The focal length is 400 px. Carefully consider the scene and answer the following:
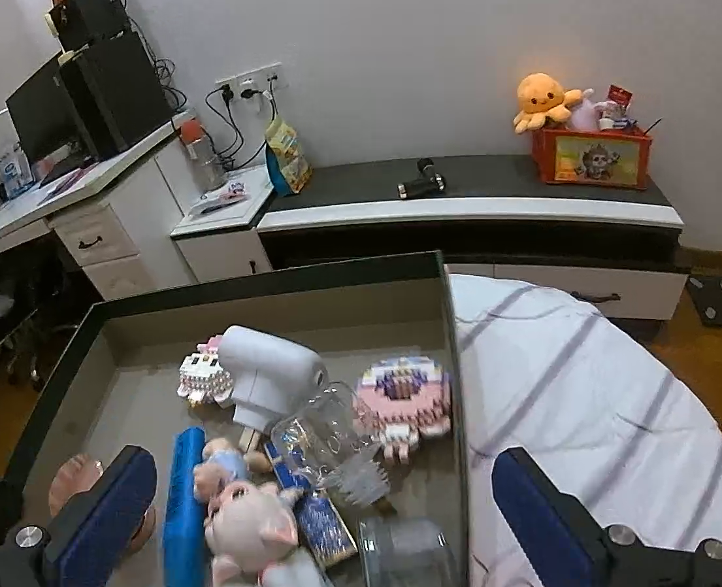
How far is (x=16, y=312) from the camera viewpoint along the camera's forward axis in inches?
49.90

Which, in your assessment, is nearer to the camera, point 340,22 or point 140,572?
point 140,572

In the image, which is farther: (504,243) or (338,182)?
(338,182)

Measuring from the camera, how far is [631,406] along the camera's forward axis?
188 millimetres

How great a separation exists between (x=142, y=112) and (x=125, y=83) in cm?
11.8

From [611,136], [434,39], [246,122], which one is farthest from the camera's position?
[246,122]

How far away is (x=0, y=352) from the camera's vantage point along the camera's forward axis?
5.572ft

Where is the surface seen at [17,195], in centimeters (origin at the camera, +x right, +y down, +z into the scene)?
(-175.2, -58.0, 148.9)

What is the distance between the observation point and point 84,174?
1.000 metres

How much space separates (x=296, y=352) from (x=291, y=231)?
892 mm

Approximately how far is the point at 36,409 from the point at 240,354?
6.58 inches

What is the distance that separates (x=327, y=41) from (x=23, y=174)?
5.443ft

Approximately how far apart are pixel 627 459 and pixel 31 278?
1.985m

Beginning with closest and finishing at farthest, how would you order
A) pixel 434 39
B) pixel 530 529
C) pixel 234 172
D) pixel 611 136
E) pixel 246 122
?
pixel 530 529 < pixel 611 136 < pixel 434 39 < pixel 246 122 < pixel 234 172

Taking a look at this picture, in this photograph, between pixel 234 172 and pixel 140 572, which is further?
pixel 234 172

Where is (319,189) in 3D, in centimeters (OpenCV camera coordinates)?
(-12.1, -31.5, 118.5)

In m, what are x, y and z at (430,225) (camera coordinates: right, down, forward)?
(0.169, -0.167, 0.968)

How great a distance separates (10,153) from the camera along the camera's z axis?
1.411 metres

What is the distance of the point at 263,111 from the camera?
1.199 meters

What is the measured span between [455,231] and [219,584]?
924mm

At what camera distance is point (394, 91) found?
1107 millimetres

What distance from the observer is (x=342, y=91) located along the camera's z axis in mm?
1137

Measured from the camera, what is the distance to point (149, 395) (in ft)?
0.878
